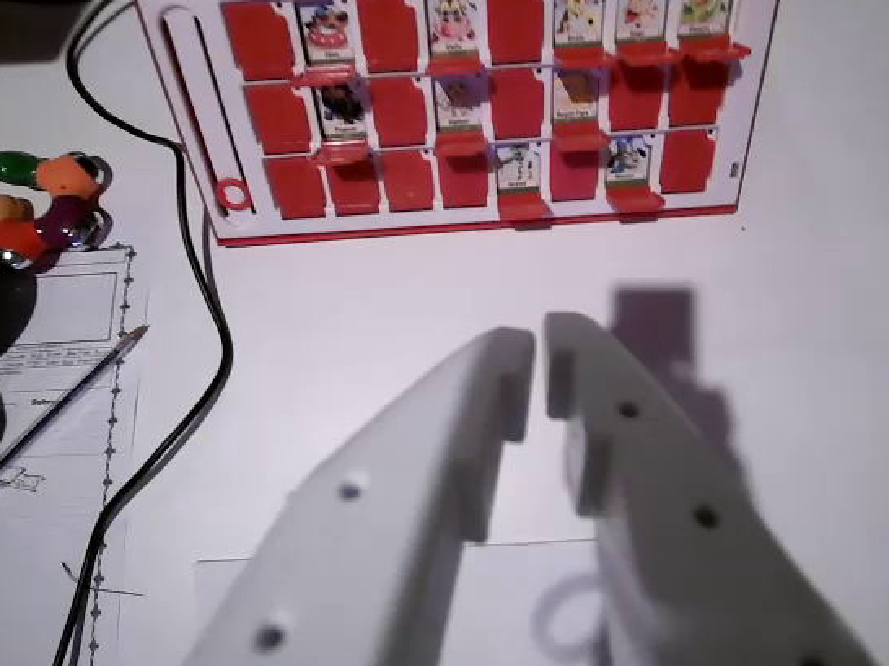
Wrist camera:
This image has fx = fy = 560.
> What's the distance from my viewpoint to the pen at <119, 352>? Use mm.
333
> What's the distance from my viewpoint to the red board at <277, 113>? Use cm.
30.2
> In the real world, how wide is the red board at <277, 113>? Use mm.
29
